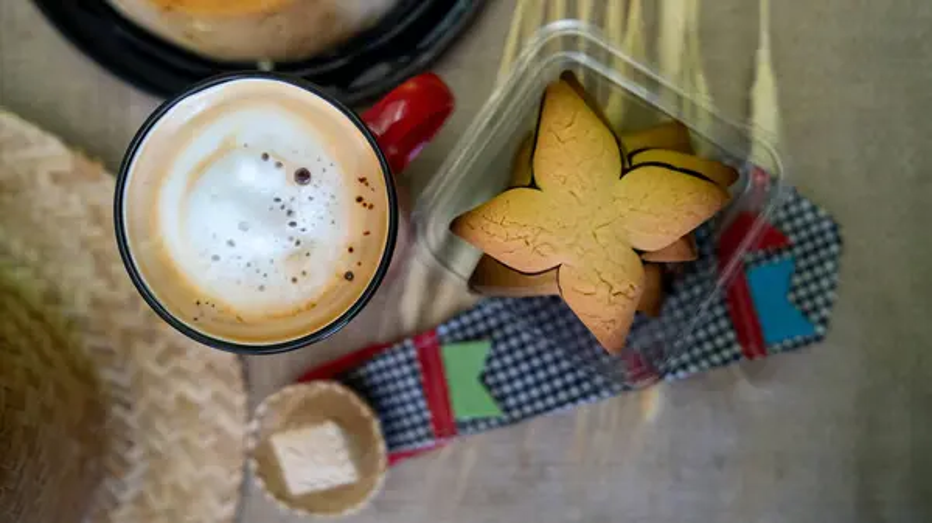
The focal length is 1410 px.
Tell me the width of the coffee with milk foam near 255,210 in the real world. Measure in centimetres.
roughly 8.4 centimetres
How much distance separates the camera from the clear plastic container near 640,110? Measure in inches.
roughly 19.6 inches
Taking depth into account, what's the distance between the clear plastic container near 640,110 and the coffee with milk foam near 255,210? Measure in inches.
roughly 5.6 inches
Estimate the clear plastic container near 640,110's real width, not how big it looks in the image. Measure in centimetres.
roughly 10.8 centimetres
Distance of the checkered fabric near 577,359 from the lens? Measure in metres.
roughly 0.502 metres
